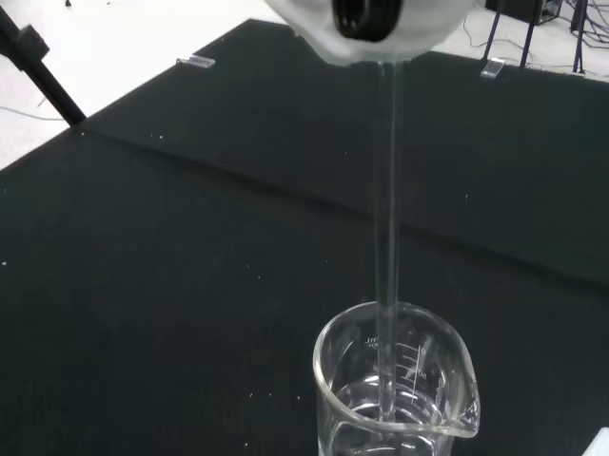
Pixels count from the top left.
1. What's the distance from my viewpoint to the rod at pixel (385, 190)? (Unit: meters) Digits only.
0.495
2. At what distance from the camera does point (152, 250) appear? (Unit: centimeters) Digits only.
45.1
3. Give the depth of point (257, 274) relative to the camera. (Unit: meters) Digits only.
0.428
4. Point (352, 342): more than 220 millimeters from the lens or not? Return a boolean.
true
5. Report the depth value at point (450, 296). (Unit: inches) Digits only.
16.0
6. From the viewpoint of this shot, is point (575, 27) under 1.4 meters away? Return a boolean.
false
